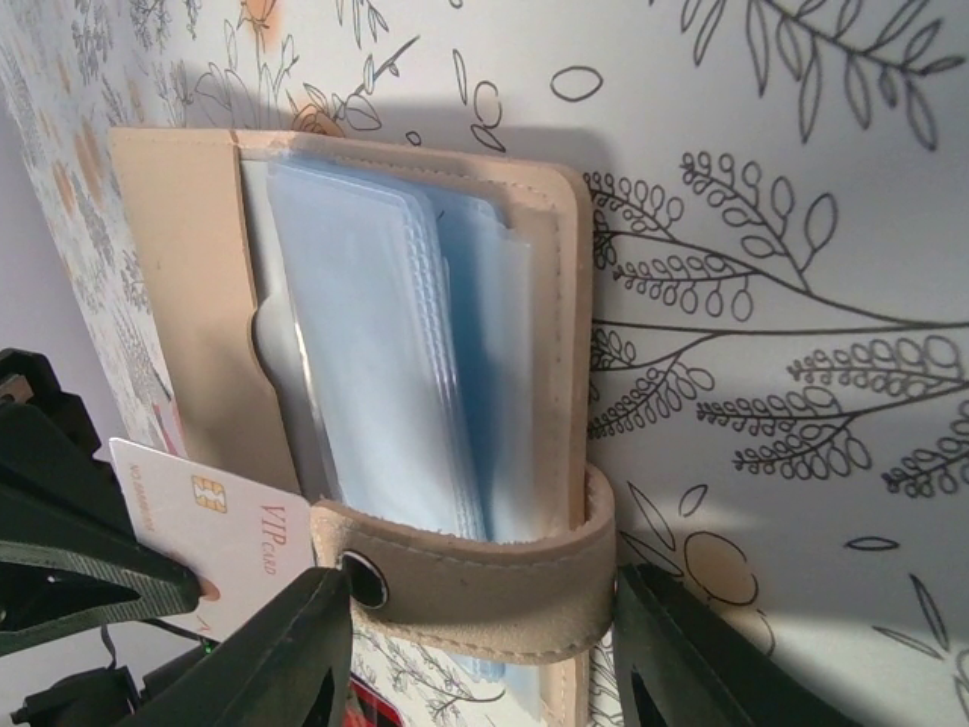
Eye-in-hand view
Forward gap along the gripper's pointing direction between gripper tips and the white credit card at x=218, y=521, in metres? 0.060 metres
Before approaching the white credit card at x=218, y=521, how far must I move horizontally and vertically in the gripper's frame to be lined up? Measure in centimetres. 7.0 centimetres left and 3.5 centimetres down
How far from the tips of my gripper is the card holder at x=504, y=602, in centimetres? 1.2 centimetres
